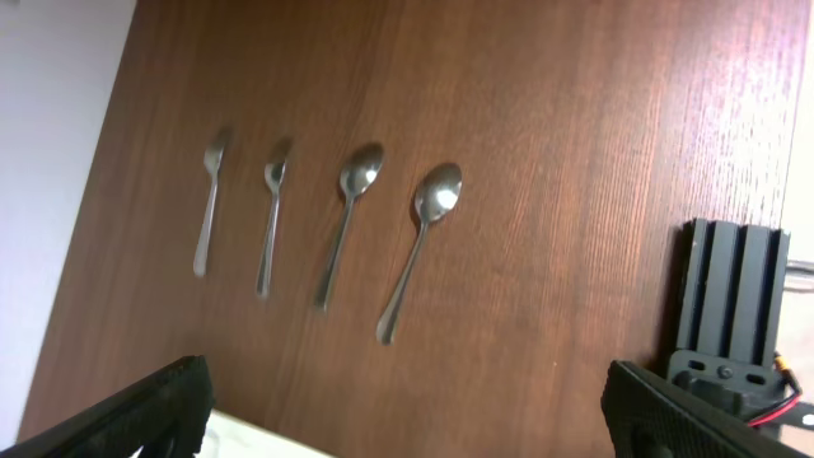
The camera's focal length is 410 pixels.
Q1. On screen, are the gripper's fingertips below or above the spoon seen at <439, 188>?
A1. Below

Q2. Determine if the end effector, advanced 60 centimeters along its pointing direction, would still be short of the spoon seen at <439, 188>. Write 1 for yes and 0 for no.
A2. 0

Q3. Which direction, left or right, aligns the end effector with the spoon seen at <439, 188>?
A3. Right

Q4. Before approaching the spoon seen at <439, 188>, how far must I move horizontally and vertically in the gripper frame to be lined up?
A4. Right: 3.4 centimeters / down: 6.5 centimeters

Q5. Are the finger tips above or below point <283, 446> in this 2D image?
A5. Above

